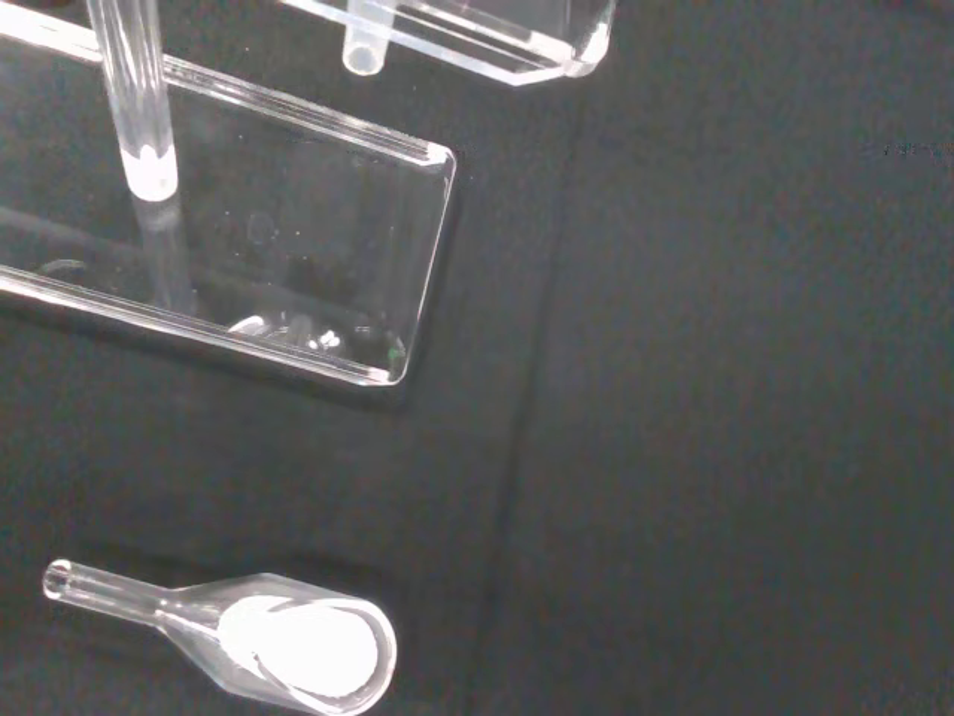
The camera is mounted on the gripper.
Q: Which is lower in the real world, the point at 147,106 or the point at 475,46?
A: It's the point at 147,106.
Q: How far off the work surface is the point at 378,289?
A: It's 0.0 centimeters up.
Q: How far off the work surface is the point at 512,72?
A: It's 18.1 centimeters up.
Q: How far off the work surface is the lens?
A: It's 31.1 centimeters up.
